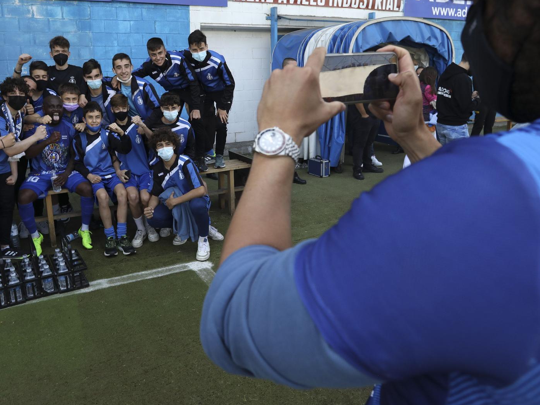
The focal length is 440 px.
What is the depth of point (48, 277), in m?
3.71
